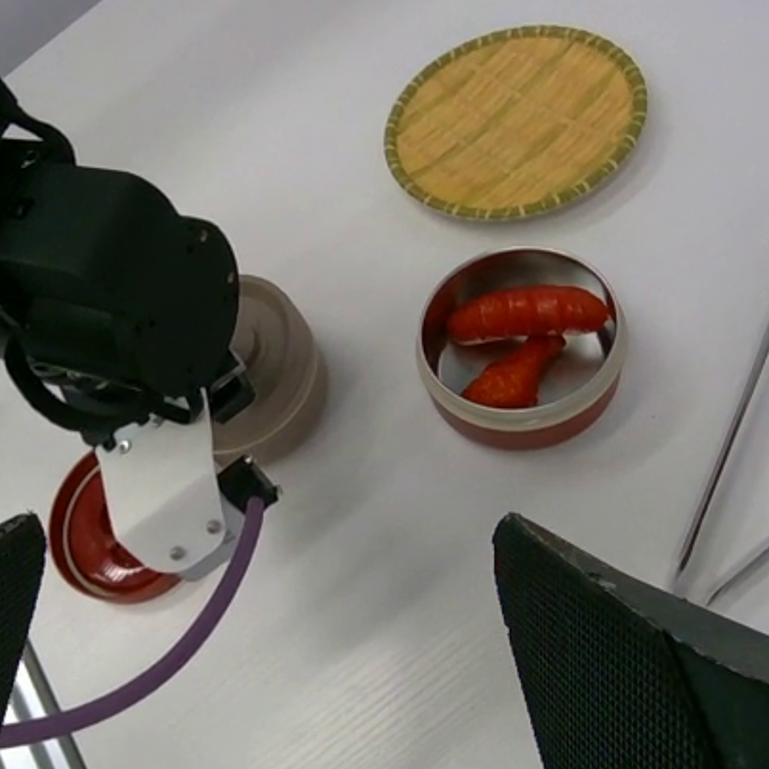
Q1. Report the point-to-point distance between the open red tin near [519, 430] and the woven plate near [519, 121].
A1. approx. 26.0 cm

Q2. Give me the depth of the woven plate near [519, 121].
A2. approx. 53.6 cm

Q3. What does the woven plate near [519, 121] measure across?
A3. approx. 17.7 cm

